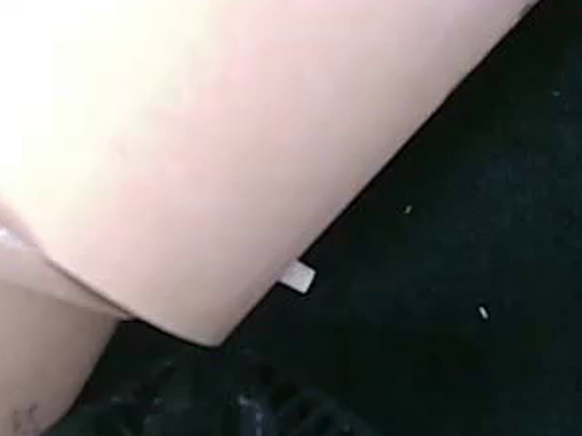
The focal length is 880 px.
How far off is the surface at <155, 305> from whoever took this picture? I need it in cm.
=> 11.0 cm.
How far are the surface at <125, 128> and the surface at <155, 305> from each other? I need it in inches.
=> They're about 0.9 in apart.
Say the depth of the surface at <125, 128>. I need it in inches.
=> I'd estimate 4.0 in.
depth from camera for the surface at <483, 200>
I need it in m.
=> I'd say 0.146 m.
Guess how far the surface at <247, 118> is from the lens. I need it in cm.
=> It's 10.2 cm away.
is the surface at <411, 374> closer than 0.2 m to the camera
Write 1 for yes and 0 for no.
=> 1
